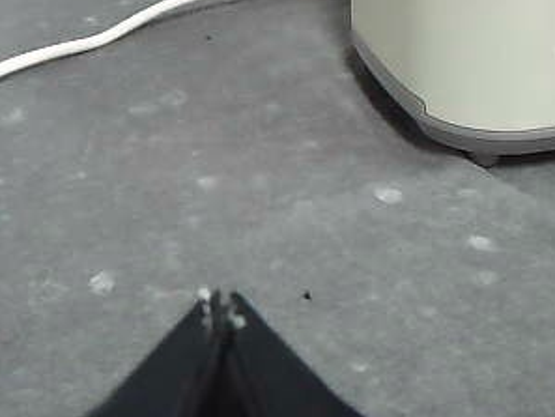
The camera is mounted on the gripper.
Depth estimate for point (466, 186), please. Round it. Roughly 0.36 m from the viewpoint.
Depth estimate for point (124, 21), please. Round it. Roughly 0.51 m from the viewpoint.
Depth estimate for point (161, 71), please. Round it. Roughly 0.46 m from the viewpoint.
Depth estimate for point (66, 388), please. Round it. Roughly 0.28 m from the viewpoint.
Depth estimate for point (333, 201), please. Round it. Roughly 0.36 m from the viewpoint.
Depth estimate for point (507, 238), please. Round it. Roughly 0.33 m from the viewpoint.
